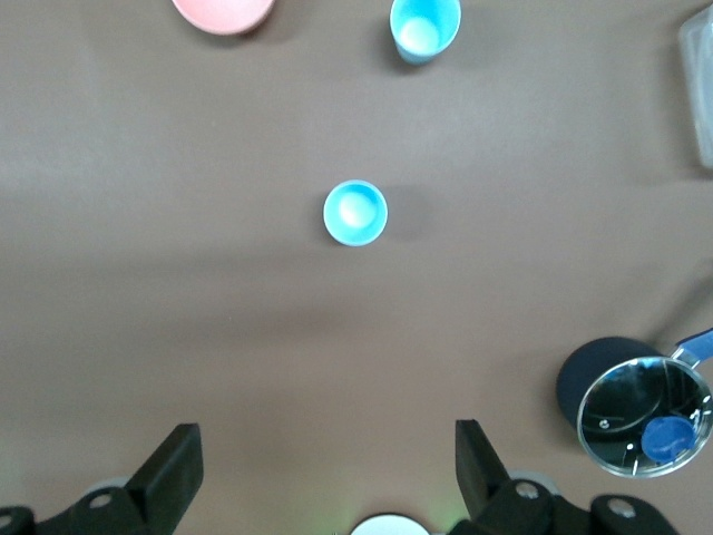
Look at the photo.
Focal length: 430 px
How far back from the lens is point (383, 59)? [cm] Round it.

55 cm

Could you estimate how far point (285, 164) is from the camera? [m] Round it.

0.59 m

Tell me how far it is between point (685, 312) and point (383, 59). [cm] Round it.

54 cm

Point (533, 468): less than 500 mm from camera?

no

